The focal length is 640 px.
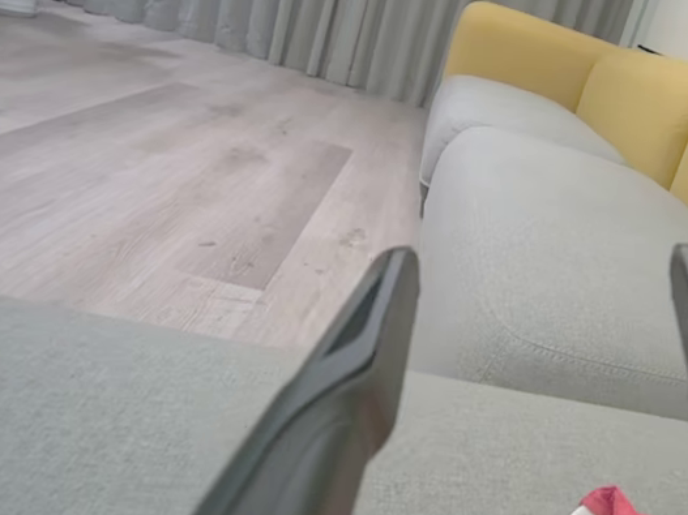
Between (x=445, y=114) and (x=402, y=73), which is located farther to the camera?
(x=402, y=73)

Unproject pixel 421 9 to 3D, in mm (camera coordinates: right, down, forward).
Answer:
(394, -1347, 3418)

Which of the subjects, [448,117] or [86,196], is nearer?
[86,196]

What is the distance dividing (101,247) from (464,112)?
3.229ft

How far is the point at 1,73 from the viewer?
86.19 inches

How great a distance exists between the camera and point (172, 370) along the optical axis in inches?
15.30

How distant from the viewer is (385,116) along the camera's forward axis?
304.2 cm

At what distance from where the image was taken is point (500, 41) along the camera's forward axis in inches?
103.48

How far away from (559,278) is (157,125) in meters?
1.63

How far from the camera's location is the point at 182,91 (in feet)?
8.33

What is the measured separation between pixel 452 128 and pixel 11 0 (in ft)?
6.98

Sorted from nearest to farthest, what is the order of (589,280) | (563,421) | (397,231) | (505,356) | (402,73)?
1. (563,421)
2. (505,356)
3. (589,280)
4. (397,231)
5. (402,73)

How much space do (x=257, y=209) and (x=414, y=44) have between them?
2203 millimetres

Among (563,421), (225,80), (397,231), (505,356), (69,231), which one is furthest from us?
(225,80)

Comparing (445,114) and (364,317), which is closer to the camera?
(364,317)

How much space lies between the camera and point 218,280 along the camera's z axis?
1.28m

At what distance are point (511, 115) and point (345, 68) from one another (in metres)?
1.94

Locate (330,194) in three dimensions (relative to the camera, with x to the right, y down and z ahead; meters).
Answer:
(-0.033, -0.178, 1.868)

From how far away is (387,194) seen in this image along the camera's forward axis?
6.499 ft

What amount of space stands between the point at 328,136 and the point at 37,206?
121.3 centimetres

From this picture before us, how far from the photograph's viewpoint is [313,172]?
2.01 meters

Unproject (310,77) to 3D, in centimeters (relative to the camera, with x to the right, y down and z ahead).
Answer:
(-17.8, -97.1, 356.9)

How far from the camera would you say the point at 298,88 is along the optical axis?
3.15m
